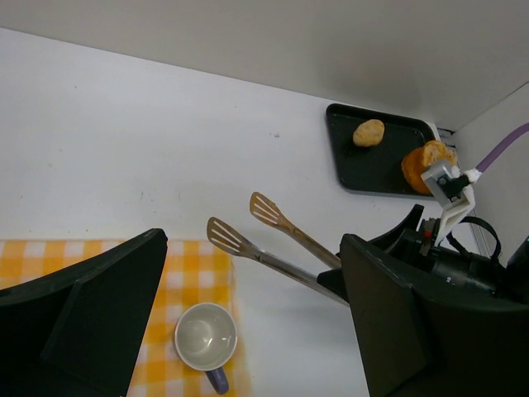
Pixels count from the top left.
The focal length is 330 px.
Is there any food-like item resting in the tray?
Yes, there are brownish, food-like items in it.
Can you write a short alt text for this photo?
A robot gripper holds slotted tongs over a white table with a checked cloth, a small bowl-like cup and a tray.
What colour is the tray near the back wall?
The tray is black.
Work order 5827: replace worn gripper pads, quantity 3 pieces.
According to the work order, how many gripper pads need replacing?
3 pieces
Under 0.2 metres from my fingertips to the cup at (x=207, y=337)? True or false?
False.
